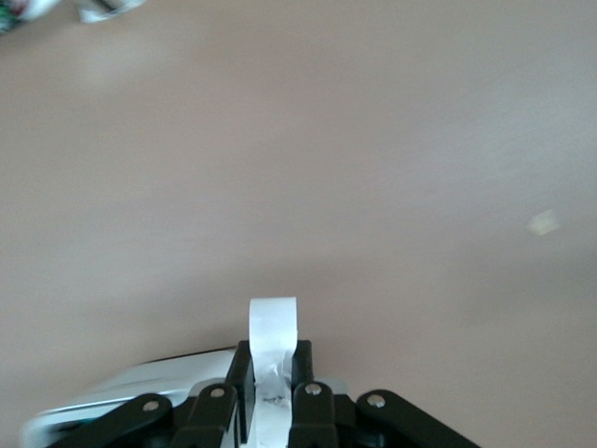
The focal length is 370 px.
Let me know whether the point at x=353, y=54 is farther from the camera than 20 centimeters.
Yes

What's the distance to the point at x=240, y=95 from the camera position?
The camera is 37.4 centimeters from the point at x=240, y=95.

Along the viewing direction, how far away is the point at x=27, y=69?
Estimated at 42.7 centimeters.

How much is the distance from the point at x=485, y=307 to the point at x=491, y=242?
roughly 5.9 centimeters

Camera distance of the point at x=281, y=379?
It's roughly 14.4 centimeters from the lens.

